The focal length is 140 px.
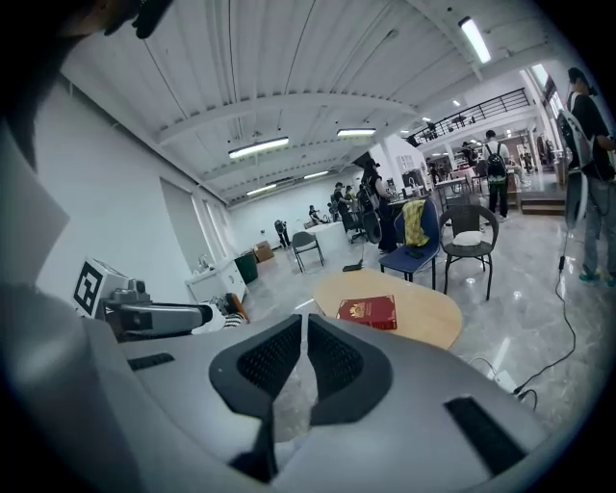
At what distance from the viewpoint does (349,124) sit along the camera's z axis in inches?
114.64

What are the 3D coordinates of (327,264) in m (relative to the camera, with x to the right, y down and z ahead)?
(0.366, 0.367, 2.707)

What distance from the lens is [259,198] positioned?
15.499 ft

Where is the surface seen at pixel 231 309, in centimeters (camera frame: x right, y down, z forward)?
(-74.4, 62.7, 124.6)

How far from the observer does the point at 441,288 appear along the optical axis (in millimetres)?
1024

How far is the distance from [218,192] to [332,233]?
391.2 cm

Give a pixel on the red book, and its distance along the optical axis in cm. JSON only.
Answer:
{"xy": [368, 311], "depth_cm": 59.9}

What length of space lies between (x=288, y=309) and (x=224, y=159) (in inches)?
132.53

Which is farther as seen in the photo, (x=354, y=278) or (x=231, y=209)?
(x=231, y=209)

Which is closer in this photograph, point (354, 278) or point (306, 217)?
point (354, 278)

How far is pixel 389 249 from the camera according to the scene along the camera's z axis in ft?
7.021

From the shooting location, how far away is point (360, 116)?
2.620 metres

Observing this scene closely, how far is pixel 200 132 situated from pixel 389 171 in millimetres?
5146

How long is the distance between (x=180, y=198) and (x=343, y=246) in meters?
3.656

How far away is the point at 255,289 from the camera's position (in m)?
2.701

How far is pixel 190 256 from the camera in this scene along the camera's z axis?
1999 mm

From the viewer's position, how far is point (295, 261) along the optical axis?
3661 mm

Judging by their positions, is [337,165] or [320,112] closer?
[320,112]
